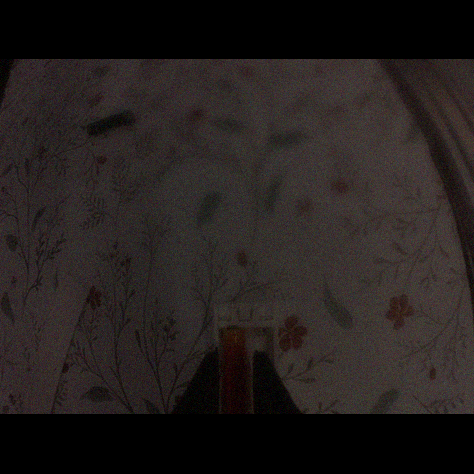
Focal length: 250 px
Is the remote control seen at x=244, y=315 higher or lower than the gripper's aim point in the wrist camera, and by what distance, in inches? up 0.3
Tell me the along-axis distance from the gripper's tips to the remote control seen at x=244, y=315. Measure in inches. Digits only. 0.7
